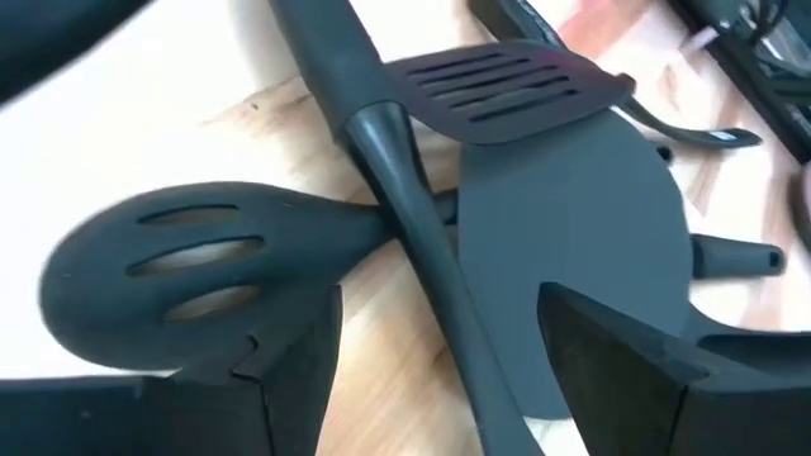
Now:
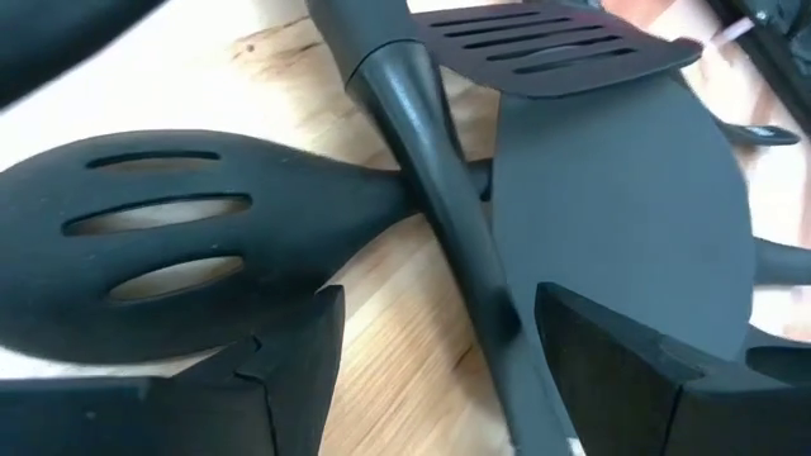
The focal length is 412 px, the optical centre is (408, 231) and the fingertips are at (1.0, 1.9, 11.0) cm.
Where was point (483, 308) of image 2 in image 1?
[450, 314]
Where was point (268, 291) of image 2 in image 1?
[278, 311]
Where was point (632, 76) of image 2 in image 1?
[573, 118]
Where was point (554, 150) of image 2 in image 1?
[508, 181]
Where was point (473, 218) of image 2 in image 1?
[439, 241]
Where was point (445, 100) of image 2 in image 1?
[414, 145]
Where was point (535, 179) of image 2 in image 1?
[492, 206]
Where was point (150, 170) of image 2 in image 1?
[186, 222]
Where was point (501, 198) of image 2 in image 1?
[463, 223]
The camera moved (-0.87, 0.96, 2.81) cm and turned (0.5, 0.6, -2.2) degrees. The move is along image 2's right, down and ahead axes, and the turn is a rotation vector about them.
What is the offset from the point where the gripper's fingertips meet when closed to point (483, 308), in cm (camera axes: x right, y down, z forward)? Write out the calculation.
Match in image 1: (450, 314)
Lens distortion: small
With the camera's turn undone = (450, 314) rotated by (-0.5, -0.6, 2.2) degrees = (442, 319)
Shift in x = 442 - 483 = -41 px
Pixels from centre = 442 - 408 = 34 px
Depth = (focal length × move right - pixels from centre × move ahead) / shift = (412 × (-0.87) - 34 × 2.81) / (-41) = (-358.44 - 95.54) / (-41) = -453.98 / (-41) = 11.1 cm
Right of the camera = (x - centre x) × depth / focal length = (483 - 408) × 11.1 / 412 = 2.0 cm
Down from the camera = (y - centre y) × depth / focal length = (308 - 231) × 11.1 / 412 = 2.1 cm
From the fingertips = (right, down, depth) - fingertips = (2.0, 2.1, 11.1) - (1.0, 1.9, 11.0) = (1.0, 0.2, 0.1) cm
Would the fingertips close on that exact spot? yes
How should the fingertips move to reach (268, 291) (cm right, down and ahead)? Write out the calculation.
Match in image 1: (278, 311)
Lens distortion: small
With the camera's turn undone = (278, 311) rotated by (-0.5, -0.6, 2.2) degrees = (270, 310)
Shift in y = 310 - 291 = 19 px
Pixels from centre = 310 - 231 = 79 px
Depth = (focal length × move down - pixels from centre × move ahead) / shift = (412 × 0.96 - 79 × 2.81) / 19 = (395.52 - 221.99) / 19 = 173.53 / 19 = 9.1 cm
Right of the camera = (x - centre x) × depth / focal length = (268 - 408) × 9.1 / 412 = -3.1 cm
Down from the camera = (y - centre y) × depth / focal length = (291 - 231) × 9.1 / 412 = 1.3 cm
From the fingertips = (right, down, depth) - fingertips = (-3.1, 1.3, 9.1) - (1.0, 1.9, 11.0) = (-4.1, -0.6, -1.9) cm
Would the fingertips close on that exact spot? maybe
